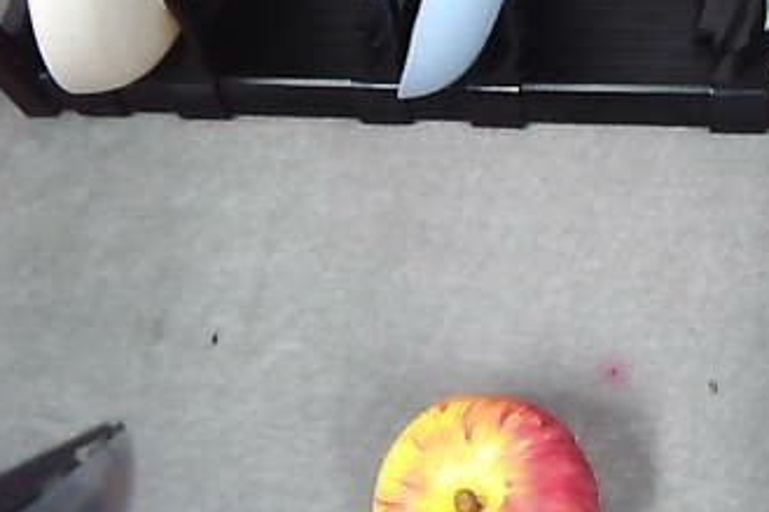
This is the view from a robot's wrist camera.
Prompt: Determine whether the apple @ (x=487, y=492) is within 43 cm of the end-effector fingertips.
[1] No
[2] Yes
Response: 2

